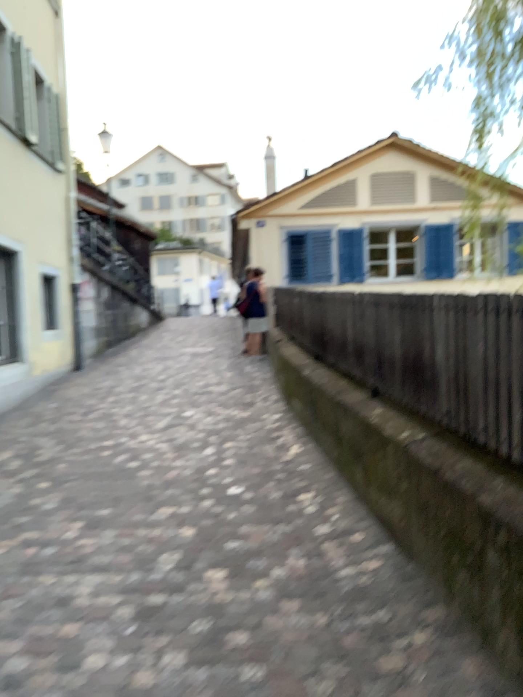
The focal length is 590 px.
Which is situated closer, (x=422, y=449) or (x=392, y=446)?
(x=422, y=449)

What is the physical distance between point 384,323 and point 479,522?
4.87ft

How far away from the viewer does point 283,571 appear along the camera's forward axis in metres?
2.79

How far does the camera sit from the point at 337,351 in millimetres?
4602

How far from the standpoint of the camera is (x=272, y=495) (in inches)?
147

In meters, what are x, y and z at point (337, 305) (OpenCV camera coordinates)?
(0.58, -0.27, 4.39)

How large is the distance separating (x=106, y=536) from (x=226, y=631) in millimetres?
1094

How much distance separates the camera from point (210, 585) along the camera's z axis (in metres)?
2.67

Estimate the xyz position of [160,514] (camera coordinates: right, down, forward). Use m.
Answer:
(-0.59, 1.03, 3.46)

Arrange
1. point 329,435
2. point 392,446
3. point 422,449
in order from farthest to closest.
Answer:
point 329,435
point 392,446
point 422,449

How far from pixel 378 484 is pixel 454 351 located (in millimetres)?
1076

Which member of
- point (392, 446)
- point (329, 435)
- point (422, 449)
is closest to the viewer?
point (422, 449)

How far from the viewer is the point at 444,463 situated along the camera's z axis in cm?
238

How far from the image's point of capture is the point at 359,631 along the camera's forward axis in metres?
2.30

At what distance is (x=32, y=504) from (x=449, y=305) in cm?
274

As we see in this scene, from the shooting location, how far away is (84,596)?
8.43 ft

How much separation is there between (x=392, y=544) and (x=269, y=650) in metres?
0.98

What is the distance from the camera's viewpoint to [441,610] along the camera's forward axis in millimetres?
2350

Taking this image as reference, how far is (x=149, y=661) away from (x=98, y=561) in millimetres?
847

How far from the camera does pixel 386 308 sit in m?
3.30

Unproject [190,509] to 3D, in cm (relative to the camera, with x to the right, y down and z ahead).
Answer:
(-42, 102, 354)

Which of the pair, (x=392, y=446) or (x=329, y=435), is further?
(x=329, y=435)
